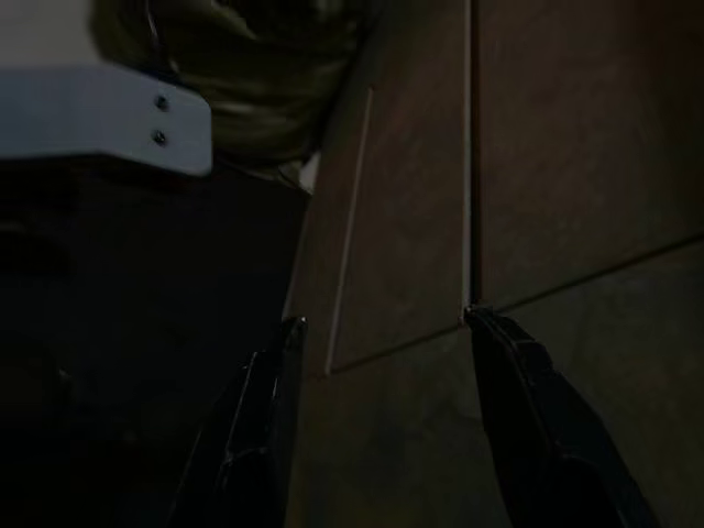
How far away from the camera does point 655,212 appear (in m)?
0.214

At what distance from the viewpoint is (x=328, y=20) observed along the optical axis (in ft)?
2.559

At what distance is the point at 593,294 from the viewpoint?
0.231 metres

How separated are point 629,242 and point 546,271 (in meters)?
0.052

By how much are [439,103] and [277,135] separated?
515 mm

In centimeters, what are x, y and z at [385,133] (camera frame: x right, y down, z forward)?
(4.1, -16.7, 60.1)

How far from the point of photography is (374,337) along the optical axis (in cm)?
43.8

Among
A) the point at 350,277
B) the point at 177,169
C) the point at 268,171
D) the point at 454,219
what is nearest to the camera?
the point at 177,169

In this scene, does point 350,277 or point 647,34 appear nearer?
point 647,34

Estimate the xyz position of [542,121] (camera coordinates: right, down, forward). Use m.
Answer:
(0.132, -0.096, 0.314)

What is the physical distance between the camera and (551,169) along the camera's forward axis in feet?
0.951

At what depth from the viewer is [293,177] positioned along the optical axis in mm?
1022

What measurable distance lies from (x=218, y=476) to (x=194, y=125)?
181 mm

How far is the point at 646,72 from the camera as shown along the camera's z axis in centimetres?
24.6

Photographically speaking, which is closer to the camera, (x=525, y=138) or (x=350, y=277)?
(x=525, y=138)

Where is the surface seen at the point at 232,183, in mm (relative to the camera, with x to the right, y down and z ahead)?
(-256, -156, 933)

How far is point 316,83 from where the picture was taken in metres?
0.877

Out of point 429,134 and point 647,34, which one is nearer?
point 647,34

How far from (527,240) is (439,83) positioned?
27.6 centimetres

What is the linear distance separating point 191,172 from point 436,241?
0.242m

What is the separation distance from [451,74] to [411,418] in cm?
35.0

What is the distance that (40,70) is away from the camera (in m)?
0.185

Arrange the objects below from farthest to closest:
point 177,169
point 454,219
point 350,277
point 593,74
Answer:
point 350,277, point 454,219, point 593,74, point 177,169
